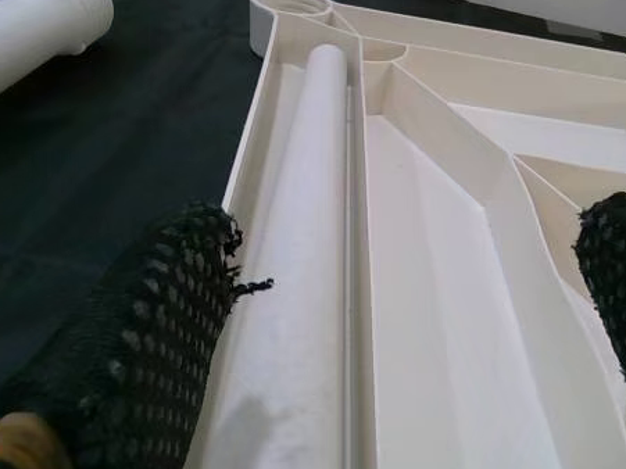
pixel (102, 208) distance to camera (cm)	23.2
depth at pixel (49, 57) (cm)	30.2
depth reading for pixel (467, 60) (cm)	31.9
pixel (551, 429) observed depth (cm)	17.3
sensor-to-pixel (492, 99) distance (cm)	33.3
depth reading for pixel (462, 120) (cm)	26.7
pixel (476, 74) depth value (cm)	32.5
